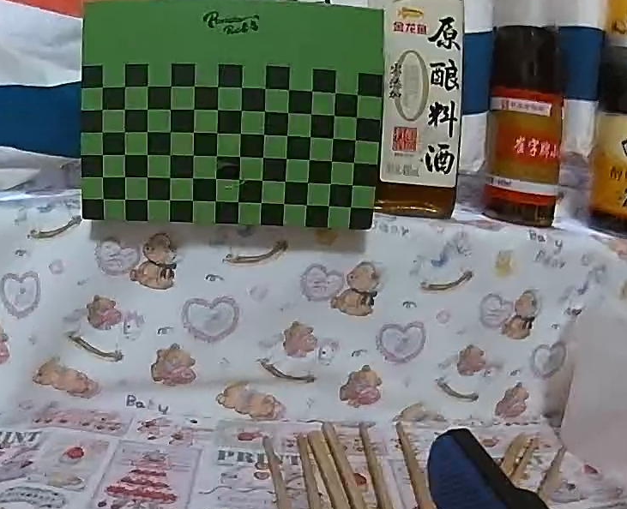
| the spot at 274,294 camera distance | 33.3 cm |
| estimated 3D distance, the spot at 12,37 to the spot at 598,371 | 45.8 cm |
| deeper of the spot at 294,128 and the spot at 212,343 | The spot at 212,343 |
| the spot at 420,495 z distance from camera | 28.4 cm |
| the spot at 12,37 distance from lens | 29.9 cm |
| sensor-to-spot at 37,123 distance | 33.4 cm |
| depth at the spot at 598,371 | 31.5 cm |
